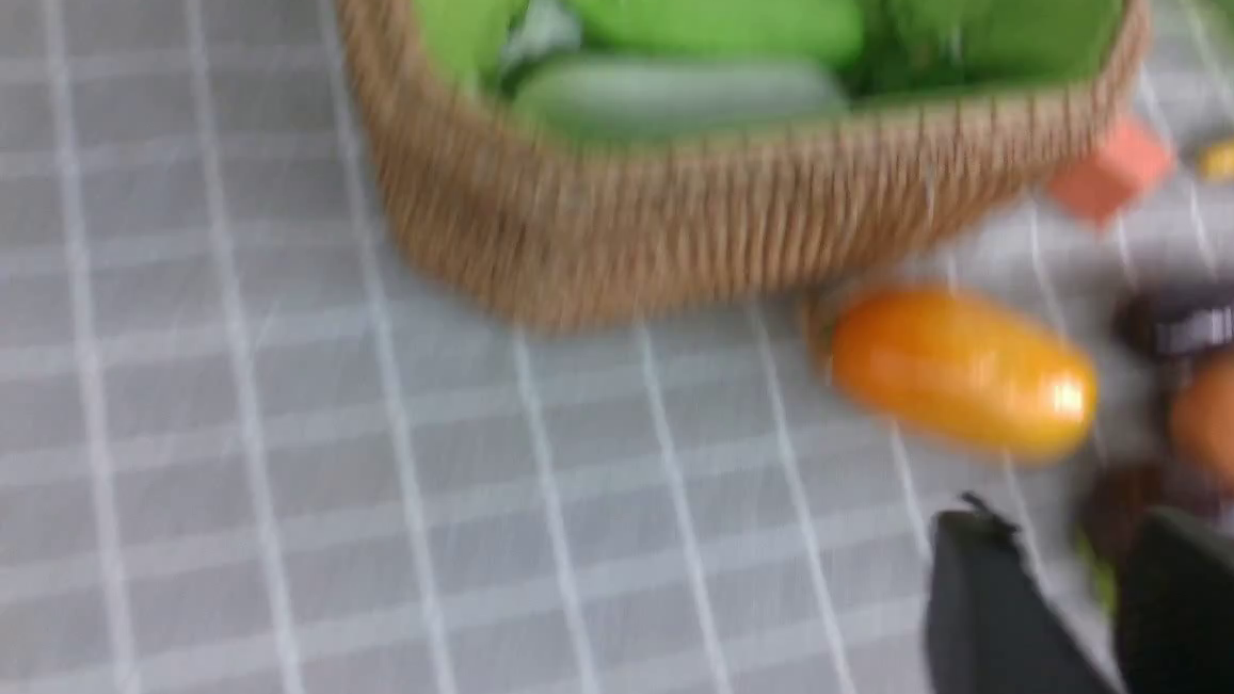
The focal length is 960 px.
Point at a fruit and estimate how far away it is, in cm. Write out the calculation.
Location: (941, 359)
Endpoints: (839, 317), (1091, 422)
Size in the image = sqrt((1091 - 839)^2 + (422 - 317)^2) = 273 px
Real size ≈ 10.1 cm
Depth = focal length * real size / size in the image = 960 * 10.1 / 273 = 35.5 cm
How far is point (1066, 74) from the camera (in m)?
0.340
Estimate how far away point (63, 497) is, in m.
0.325
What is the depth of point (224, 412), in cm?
34.5
